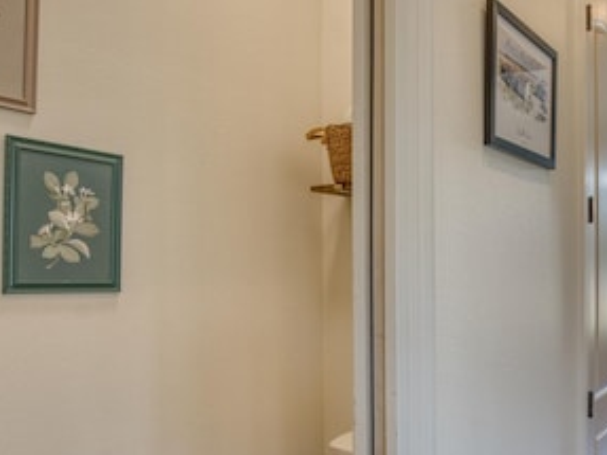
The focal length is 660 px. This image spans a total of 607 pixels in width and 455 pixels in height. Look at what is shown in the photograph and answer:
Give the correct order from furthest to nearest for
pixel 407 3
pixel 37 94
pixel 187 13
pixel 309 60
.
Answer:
pixel 309 60 > pixel 187 13 > pixel 37 94 > pixel 407 3

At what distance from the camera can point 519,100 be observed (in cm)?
156

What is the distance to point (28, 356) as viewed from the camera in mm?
1721

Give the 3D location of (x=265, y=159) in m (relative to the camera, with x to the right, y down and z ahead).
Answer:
(-0.11, -0.22, 2.33)

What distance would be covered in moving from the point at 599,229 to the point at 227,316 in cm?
128

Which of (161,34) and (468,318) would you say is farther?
(161,34)

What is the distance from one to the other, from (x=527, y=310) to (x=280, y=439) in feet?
3.59

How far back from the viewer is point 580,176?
1.96 meters

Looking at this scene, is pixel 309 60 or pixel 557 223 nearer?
pixel 557 223

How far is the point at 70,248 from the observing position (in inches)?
71.0

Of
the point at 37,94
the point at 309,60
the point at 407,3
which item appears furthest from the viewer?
the point at 309,60

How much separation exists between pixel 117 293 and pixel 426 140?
1.04 m

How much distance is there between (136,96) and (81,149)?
236 mm

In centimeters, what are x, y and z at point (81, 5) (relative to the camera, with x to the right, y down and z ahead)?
(-54, -56, 187)

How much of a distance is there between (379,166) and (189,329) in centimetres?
103

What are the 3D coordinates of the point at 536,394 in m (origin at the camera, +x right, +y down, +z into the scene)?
(0.62, 0.44, 1.63)

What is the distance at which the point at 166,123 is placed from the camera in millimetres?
2043

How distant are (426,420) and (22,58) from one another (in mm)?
1268

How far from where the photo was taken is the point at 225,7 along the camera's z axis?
7.35 ft

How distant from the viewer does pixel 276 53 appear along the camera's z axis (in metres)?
2.41

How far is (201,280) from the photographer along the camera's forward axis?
210cm

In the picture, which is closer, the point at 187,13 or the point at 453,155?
the point at 453,155

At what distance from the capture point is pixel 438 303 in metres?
1.24
